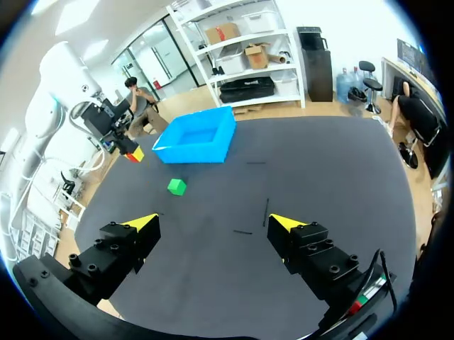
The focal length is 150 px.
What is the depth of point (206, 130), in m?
0.510
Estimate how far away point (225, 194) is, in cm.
32.2
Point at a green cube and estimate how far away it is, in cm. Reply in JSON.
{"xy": [176, 185], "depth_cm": 35.4}
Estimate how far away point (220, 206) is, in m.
0.306
